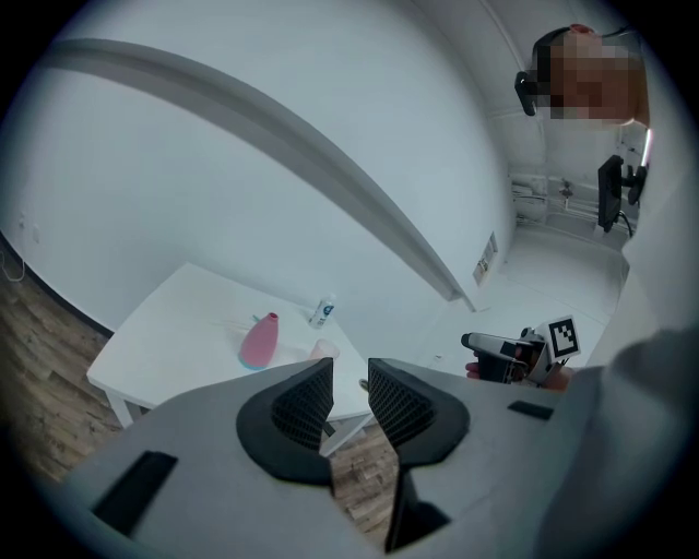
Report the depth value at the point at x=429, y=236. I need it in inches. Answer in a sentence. The depth is 37.7 in.
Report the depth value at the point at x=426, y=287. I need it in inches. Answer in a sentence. The depth is 54.4 in.
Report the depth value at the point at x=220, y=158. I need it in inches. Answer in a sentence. The depth is 19.1 in.
